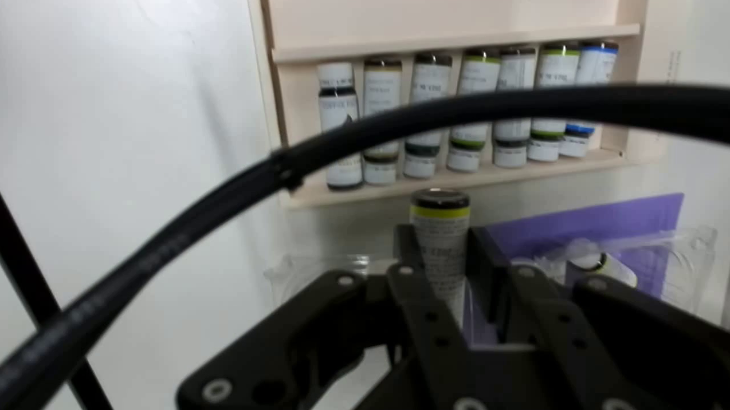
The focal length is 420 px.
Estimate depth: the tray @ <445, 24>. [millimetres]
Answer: The tray @ <445, 24> sits about 272 mm away.
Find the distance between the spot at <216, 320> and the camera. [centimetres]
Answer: Roughly 31 cm from the viewpoint.
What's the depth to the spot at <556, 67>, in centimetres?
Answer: Maybe 28 cm.
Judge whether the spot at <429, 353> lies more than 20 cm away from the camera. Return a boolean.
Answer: false
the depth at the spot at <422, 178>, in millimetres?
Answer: It's about 288 mm away.
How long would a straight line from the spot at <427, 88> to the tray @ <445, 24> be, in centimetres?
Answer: Close to 4 cm.
